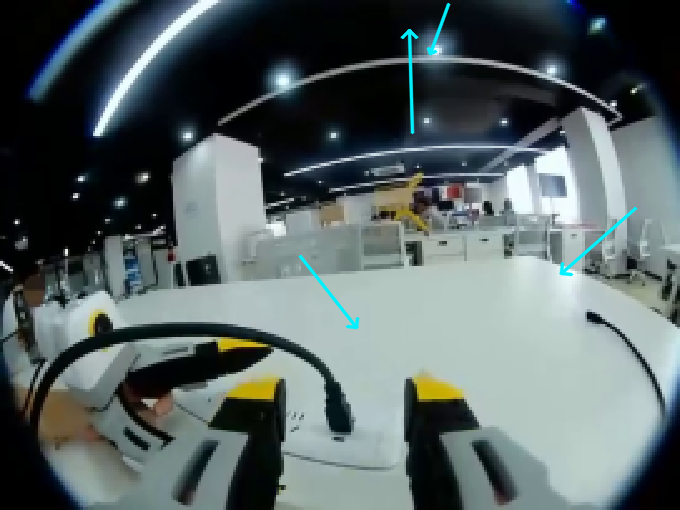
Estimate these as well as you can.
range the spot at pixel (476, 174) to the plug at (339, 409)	643.0 cm
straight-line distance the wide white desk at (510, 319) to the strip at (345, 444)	26.4 cm
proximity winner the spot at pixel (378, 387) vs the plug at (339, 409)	The plug at (339, 409)
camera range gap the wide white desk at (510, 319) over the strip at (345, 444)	12.1 cm
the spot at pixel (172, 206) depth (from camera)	268.7 cm
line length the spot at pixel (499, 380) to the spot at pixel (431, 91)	364.8 cm
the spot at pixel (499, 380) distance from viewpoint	14.5 cm
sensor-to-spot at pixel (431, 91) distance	230.6 cm
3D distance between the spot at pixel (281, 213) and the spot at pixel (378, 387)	579.2 cm
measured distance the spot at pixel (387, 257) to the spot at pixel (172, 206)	327.2 cm
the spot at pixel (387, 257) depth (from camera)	197.7 cm
